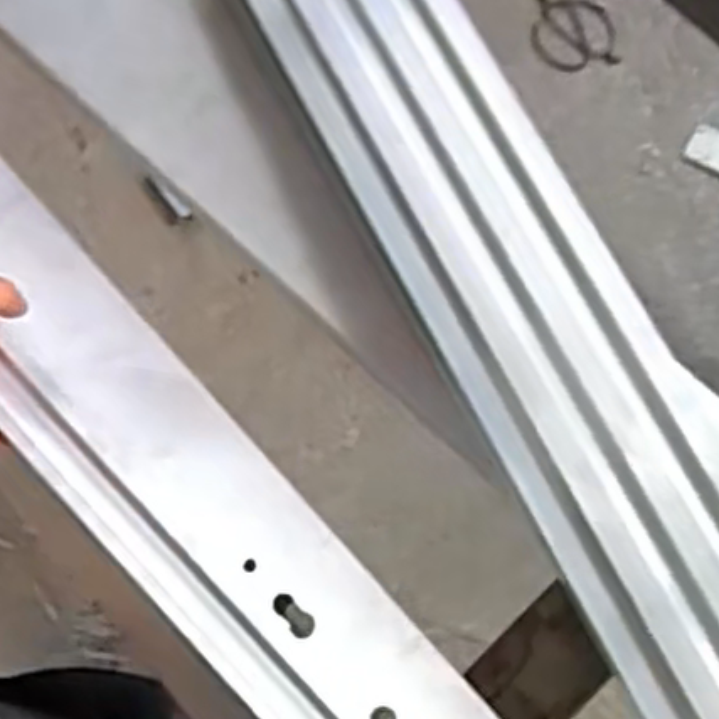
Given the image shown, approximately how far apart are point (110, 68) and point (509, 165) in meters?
0.335

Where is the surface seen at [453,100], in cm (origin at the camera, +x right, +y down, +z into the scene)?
(6.8, -17.7, 76.5)

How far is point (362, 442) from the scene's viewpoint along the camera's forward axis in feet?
4.210

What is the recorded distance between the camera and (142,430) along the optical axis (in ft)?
2.617

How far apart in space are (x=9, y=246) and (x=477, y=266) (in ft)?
1.174

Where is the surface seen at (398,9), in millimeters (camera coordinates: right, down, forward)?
(31, -240, 781)

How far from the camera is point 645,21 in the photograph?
4.788 ft

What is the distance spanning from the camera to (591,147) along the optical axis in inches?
54.64

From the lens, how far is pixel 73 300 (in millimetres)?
837

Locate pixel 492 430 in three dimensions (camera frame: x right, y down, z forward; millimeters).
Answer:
(89, 47, 706)

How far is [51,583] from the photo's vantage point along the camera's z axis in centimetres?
128.6

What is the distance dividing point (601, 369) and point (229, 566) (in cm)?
28.8

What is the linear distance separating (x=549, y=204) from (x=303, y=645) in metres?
0.343

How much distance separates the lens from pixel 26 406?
26.20 inches

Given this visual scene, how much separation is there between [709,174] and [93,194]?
0.779 m

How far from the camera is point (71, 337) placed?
821 millimetres

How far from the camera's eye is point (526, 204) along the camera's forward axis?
73.8cm

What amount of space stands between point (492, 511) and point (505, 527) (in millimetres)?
25
